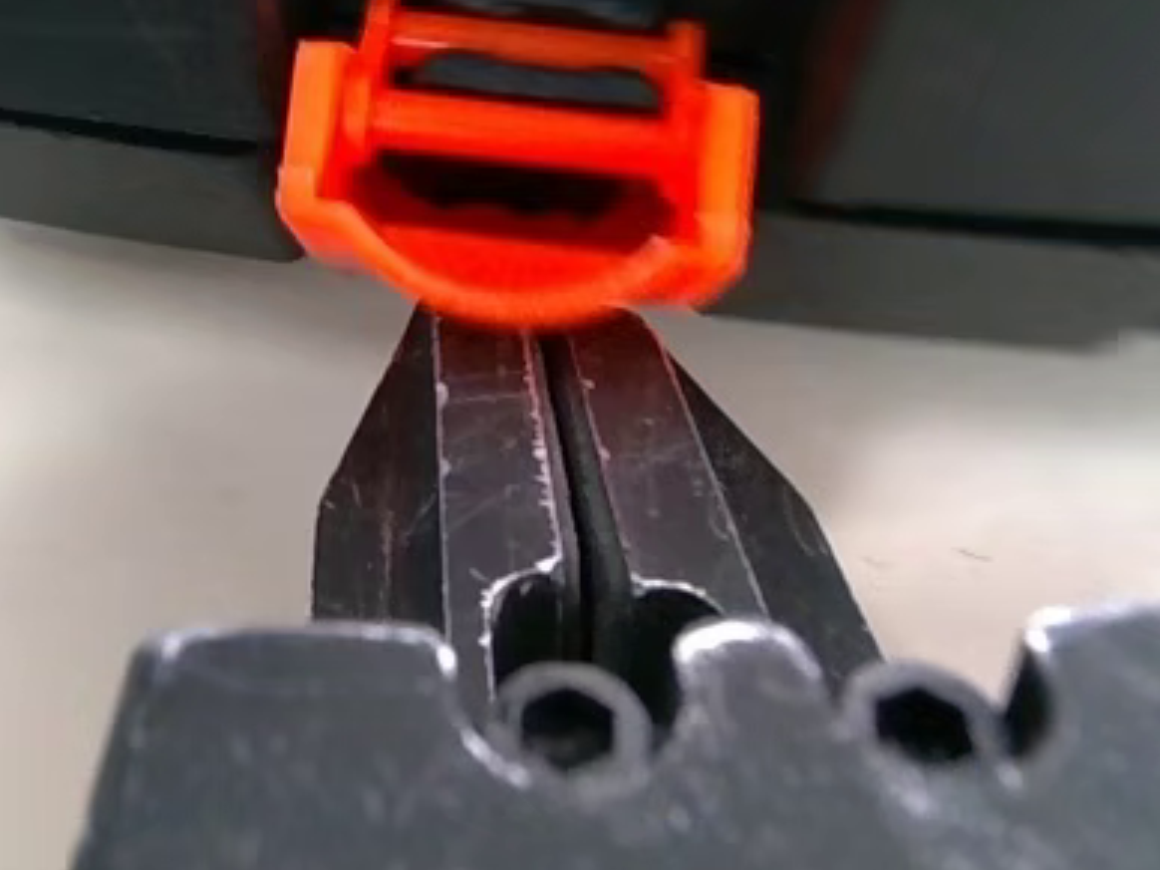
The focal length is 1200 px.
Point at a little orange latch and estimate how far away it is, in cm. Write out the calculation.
Position in the image: (515, 159)
Edges: (281, 139), (751, 192)
Span in the image = sqrt((751 - 281)^2 + (192 - 139)^2) = 473 px
Physical span ≈ 2.8 cm
Depth = focal length * physical span / span in the image = 1200 * 2.8 / 473 = 7.1 cm
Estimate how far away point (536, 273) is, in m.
0.076
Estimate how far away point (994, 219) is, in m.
0.082
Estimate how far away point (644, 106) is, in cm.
7.3
